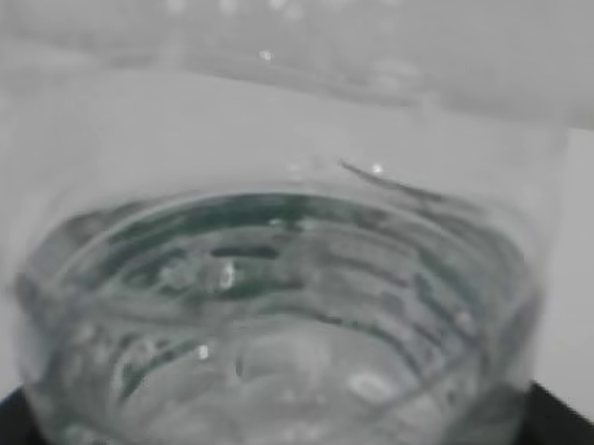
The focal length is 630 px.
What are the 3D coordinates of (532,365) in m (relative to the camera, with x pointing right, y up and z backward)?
(0.068, -0.041, -0.188)

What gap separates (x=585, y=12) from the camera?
0.31 m

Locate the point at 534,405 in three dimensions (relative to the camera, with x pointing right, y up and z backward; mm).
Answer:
(34, -26, -92)

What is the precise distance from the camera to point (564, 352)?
7.53 inches

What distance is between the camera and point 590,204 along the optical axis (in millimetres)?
260

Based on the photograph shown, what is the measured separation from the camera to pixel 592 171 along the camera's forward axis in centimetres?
28.1

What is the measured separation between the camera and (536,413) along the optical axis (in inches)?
3.52

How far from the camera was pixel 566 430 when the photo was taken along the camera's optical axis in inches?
3.34

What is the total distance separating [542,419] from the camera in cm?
8.7

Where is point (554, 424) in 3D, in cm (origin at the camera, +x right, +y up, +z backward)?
(3.4, -2.7, -8.6)

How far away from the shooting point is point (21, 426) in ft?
0.28

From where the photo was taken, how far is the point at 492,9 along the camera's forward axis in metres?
0.34
